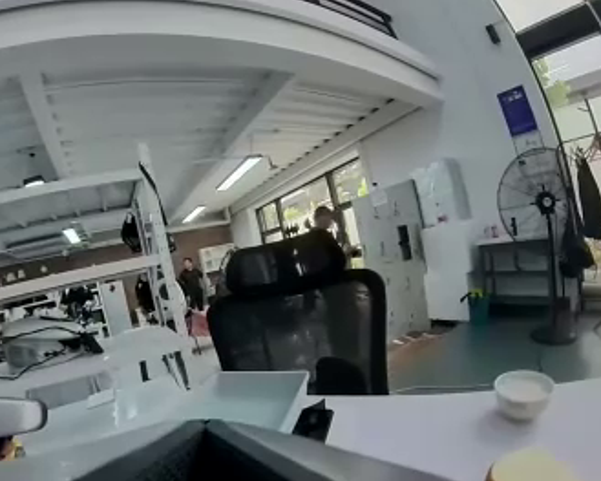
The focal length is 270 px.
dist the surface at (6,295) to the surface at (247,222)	4.02 m
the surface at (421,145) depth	3.43 m
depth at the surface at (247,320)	0.78 m
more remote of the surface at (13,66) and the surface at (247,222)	the surface at (247,222)
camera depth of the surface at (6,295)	0.69 m
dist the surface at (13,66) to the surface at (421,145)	3.85 m
